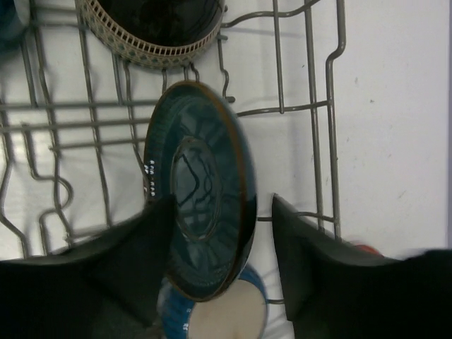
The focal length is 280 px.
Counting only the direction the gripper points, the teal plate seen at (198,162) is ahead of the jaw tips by 1.0 inches.
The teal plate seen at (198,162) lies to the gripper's left.
